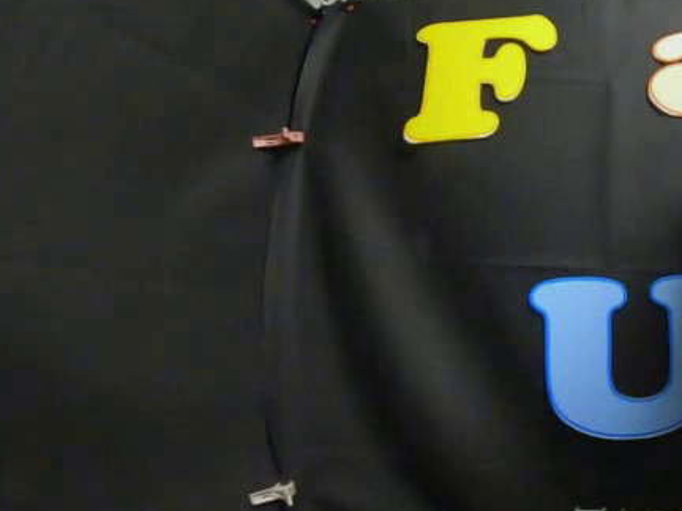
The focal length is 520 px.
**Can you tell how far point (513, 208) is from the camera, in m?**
0.835 meters

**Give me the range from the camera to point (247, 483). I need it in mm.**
792 millimeters

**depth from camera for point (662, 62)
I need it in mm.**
770 millimeters

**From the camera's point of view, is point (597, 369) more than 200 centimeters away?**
no

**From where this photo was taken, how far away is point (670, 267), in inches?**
27.7 inches

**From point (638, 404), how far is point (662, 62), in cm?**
74.8 centimeters

